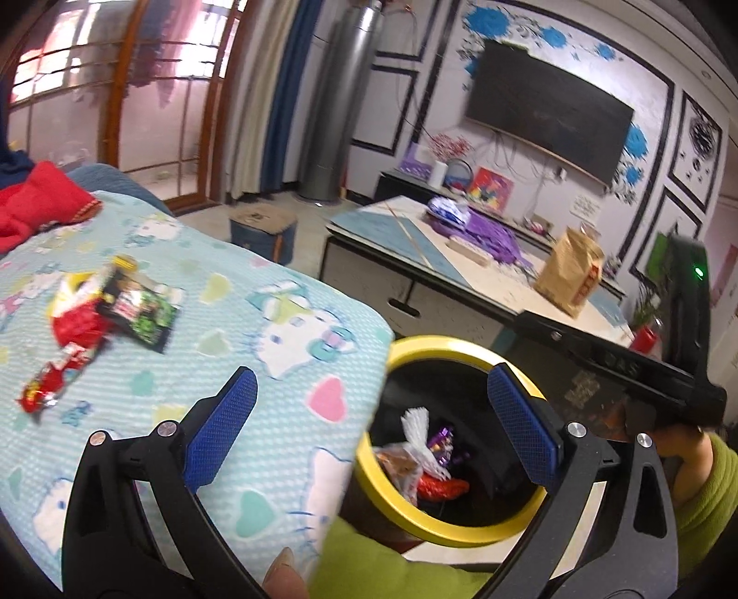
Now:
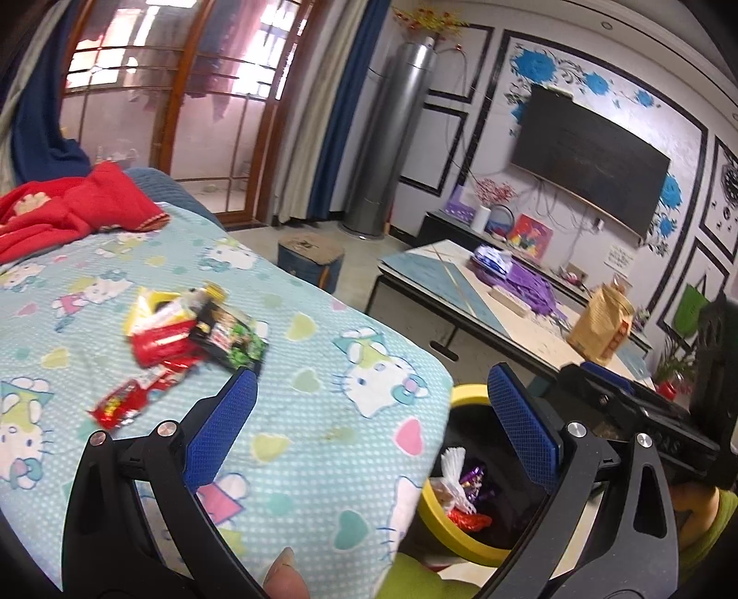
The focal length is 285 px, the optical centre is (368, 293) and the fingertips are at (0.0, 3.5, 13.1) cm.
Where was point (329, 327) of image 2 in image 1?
[244, 284]
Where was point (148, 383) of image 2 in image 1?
[62, 363]
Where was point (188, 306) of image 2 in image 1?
[102, 281]
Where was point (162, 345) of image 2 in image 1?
[77, 324]
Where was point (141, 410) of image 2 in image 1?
[58, 392]
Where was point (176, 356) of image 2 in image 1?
[89, 333]
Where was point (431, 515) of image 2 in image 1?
[375, 491]
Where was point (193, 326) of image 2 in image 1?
[100, 299]
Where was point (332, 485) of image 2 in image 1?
[230, 460]
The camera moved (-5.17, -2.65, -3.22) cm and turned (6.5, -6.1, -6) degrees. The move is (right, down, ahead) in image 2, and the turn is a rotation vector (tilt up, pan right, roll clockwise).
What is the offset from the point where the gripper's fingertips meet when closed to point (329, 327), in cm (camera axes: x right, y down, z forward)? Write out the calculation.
In image 1: (244, 284)
Lens distortion: too large to triangulate
Depth ~ 31.1 cm
Right of the camera = (x - centre x) * depth / focal length = (329 - 368) * 31.1 / 285 = -4.3 cm
Down from the camera = (y - centre y) * depth / focal length = (327 - 293) * 31.1 / 285 = 3.7 cm
From the fingertips = (right, down, depth) - fingertips = (-4.3, 3.7, 31.1) - (0.0, 3.5, 13.1) = (-4.3, 0.2, 18.0) cm
If I closed now, would that point be between the fingertips? no
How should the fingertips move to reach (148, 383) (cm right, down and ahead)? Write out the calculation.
In image 1: (62, 363)
Lens distortion: too large to triangulate
Depth ~ 15.8 cm
Right of the camera ~ -16.6 cm
Down from the camera ~ 6.7 cm
From the fingertips = (right, down, depth) - fingertips = (-16.6, 6.7, 15.8) - (0.0, 3.5, 13.1) = (-16.6, 3.2, 2.7) cm
If I closed now, would that point be between the fingertips? no
